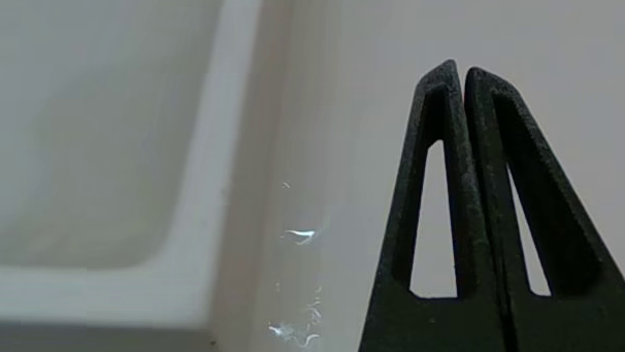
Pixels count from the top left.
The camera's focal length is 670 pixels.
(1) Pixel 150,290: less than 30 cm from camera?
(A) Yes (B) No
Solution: A
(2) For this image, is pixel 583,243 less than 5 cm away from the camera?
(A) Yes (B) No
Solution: B
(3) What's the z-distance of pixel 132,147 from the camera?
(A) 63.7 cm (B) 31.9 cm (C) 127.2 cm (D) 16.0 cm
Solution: B
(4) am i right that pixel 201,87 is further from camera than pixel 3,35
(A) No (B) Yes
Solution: A
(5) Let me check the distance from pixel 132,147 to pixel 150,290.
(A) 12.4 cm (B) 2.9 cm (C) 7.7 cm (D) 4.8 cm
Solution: A
